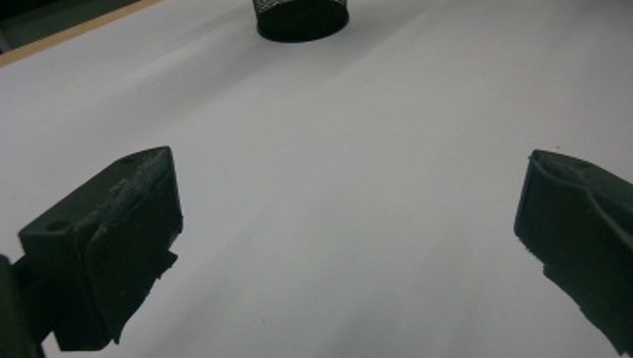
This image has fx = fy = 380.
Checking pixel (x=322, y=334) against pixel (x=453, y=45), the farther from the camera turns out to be pixel (x=453, y=45).
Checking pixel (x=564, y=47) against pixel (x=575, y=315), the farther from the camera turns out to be pixel (x=564, y=47).
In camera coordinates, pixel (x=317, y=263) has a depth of 15.7cm.
